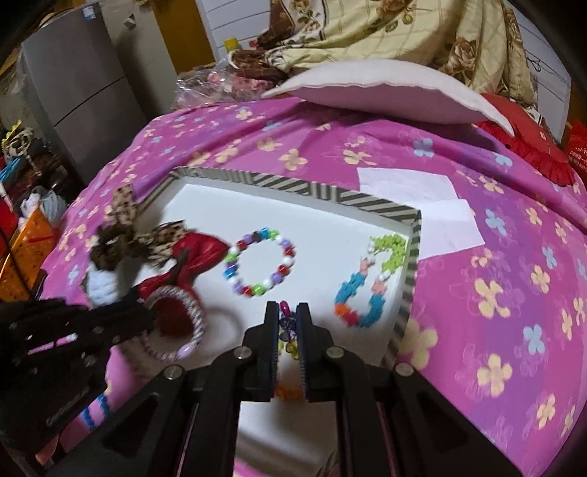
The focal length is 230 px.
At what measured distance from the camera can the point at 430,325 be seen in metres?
0.147

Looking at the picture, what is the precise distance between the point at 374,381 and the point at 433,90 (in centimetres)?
36.6

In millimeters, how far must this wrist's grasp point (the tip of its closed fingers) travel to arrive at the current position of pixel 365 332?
72

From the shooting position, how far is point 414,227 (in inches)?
6.69

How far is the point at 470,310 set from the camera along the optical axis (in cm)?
14.1

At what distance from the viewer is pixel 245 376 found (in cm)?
6.8

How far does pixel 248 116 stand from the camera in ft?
1.536

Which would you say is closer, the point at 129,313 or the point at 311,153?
the point at 129,313

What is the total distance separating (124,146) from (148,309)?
57.40 inches

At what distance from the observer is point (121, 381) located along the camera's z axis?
0.161 m

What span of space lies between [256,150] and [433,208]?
0.275 metres

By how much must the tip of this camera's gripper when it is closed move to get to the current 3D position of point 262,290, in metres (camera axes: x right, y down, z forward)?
(-0.019, -0.003, 0.061)

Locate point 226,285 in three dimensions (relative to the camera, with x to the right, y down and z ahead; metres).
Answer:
(-0.054, 0.032, 0.205)

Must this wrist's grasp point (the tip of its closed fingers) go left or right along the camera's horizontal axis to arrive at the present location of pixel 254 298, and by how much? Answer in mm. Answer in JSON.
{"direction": "left", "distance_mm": 26}

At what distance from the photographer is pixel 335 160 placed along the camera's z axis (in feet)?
0.948

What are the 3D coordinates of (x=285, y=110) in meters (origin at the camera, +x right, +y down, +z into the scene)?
(0.006, -0.294, 0.404)

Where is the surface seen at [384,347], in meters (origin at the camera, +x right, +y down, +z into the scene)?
(0.076, 0.072, 0.145)

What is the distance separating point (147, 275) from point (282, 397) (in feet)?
0.663

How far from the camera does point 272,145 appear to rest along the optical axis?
33.8 cm

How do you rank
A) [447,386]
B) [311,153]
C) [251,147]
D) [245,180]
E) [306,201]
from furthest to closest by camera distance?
[251,147] → [311,153] → [245,180] → [306,201] → [447,386]

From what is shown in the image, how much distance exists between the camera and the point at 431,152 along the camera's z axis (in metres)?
0.264

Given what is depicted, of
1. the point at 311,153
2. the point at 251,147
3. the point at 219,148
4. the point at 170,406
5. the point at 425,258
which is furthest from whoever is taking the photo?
the point at 219,148

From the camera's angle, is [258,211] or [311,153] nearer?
[258,211]

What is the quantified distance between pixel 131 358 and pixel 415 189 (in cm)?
37.5

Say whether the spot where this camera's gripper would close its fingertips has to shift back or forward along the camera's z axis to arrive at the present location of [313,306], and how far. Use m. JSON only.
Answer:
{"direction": "forward", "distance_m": 0.048}

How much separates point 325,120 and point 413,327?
36.6cm

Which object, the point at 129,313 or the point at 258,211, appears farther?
the point at 258,211
